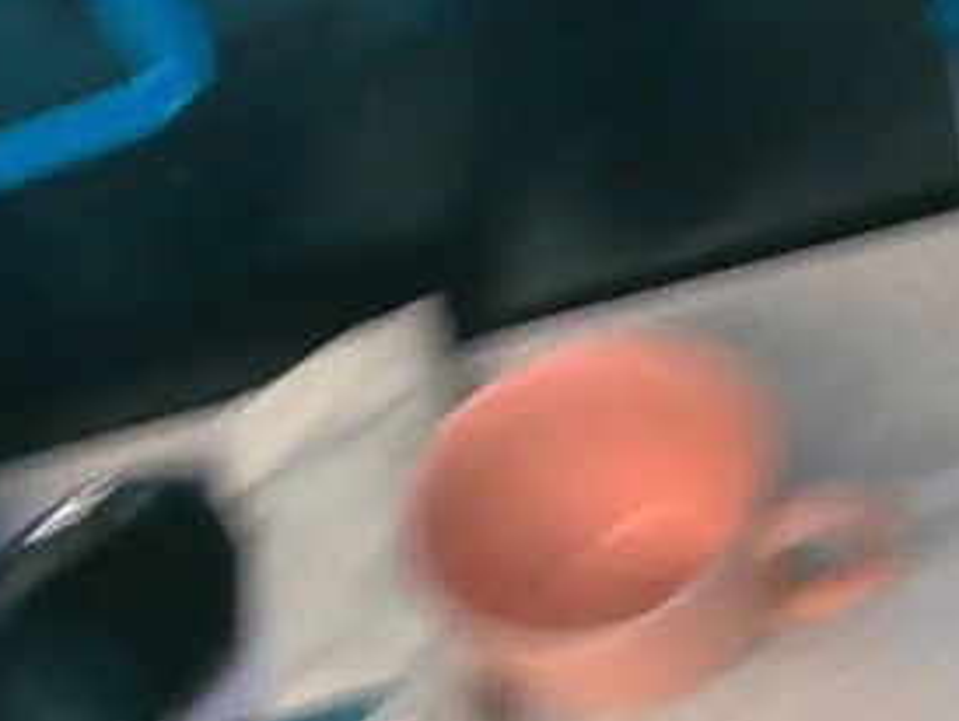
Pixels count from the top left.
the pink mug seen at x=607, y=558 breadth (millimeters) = 111
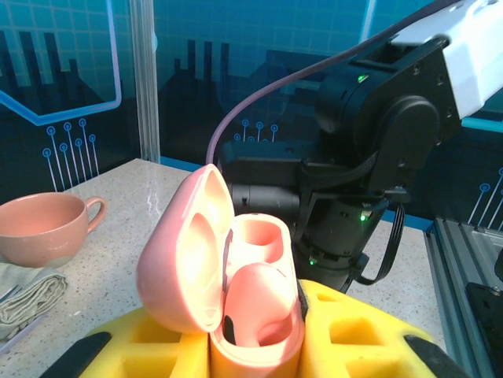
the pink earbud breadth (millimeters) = 18
